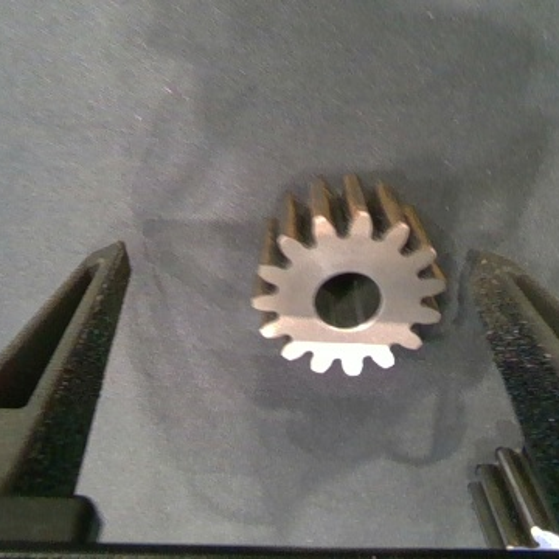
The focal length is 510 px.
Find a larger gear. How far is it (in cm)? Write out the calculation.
Pixel: (353, 281)
Edges: (262, 259), (437, 294)
Size in pixels = sqrt((437 - 262)**2 + (294 - 259)**2) = 178 px
Physical size ~ 3.9 cm
Distance from the camera = focal length * physical size / size in pixels = 510 * 3.9 / 178 = 11.2 cm
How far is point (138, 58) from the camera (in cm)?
11.2
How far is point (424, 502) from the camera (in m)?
0.18
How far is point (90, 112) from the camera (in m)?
0.12
